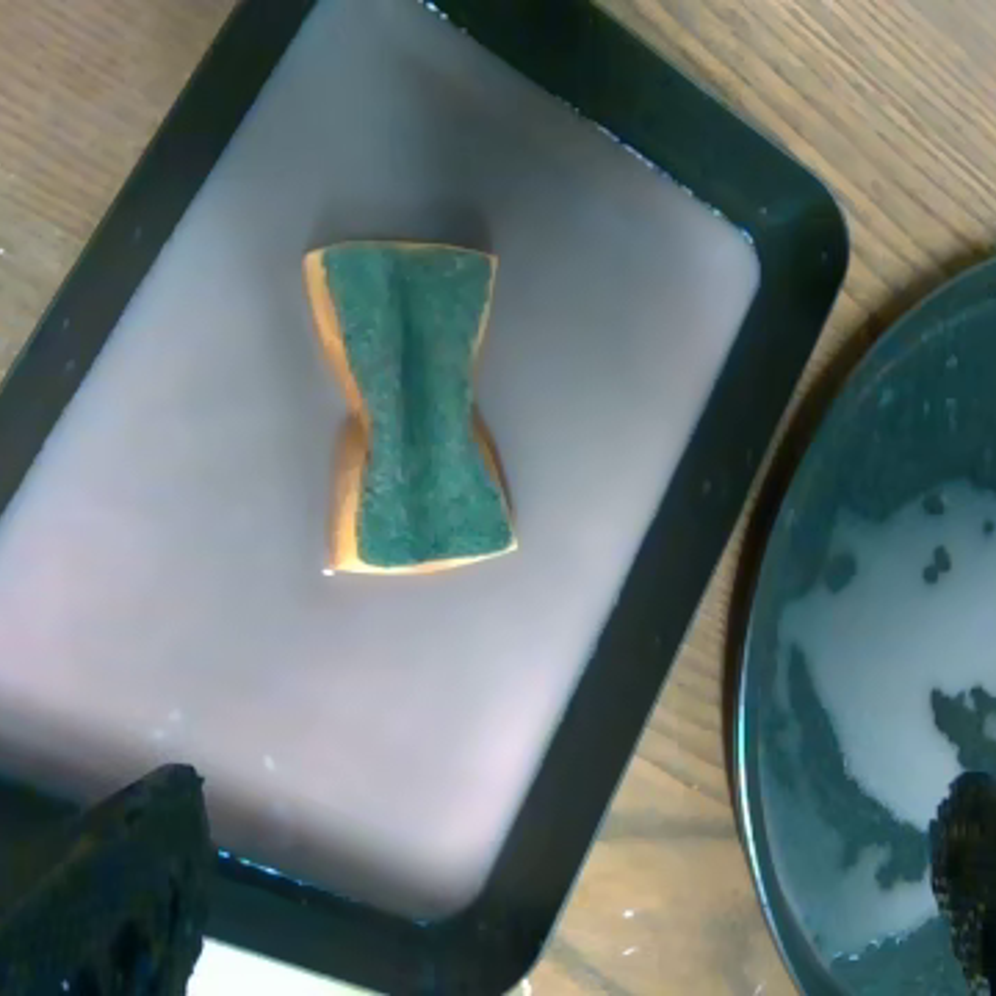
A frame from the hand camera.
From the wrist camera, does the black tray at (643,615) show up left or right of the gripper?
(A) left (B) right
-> (B) right
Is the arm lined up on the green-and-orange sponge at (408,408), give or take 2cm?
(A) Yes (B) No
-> (B) No
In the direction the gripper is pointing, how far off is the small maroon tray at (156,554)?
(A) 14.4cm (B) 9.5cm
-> (A) 14.4cm
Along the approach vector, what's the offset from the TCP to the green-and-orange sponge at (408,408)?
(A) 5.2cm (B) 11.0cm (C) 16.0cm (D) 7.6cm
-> (C) 16.0cm
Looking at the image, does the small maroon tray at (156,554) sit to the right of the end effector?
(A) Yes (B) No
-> (B) No
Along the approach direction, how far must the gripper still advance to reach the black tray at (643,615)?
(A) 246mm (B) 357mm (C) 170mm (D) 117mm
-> (C) 170mm
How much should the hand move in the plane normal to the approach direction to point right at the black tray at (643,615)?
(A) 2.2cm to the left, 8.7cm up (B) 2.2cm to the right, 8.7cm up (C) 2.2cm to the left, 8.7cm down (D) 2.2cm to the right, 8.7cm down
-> (D) 2.2cm to the right, 8.7cm down
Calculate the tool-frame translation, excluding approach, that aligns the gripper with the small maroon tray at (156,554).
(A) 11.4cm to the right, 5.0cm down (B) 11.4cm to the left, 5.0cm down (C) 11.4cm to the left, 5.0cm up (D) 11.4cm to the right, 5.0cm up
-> (B) 11.4cm to the left, 5.0cm down
